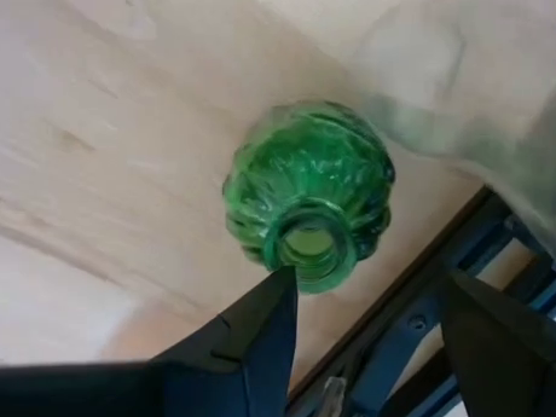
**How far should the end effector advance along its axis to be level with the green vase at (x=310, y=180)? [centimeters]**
2.4 cm

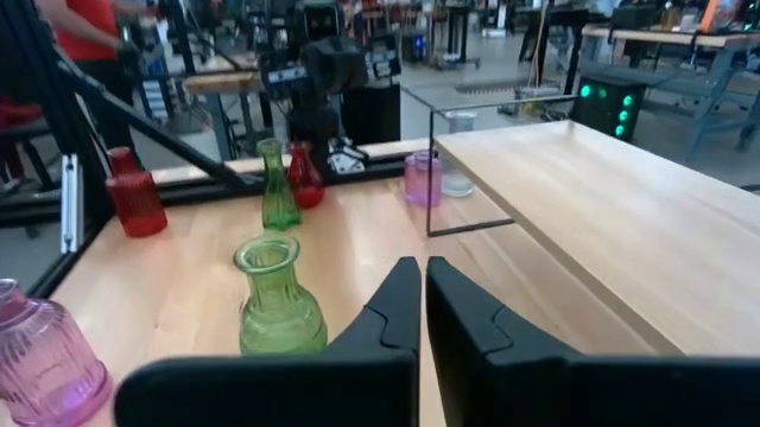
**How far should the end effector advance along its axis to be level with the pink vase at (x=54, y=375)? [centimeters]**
13.8 cm

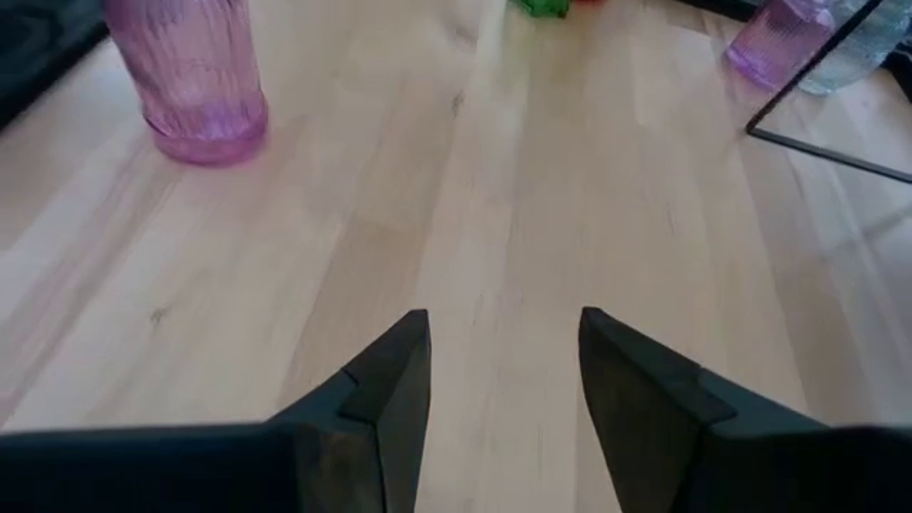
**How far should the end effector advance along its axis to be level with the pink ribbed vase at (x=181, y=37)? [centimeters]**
13.2 cm

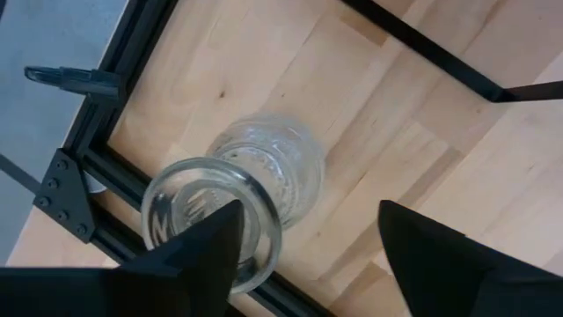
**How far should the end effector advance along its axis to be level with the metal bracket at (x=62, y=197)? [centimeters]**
11.6 cm

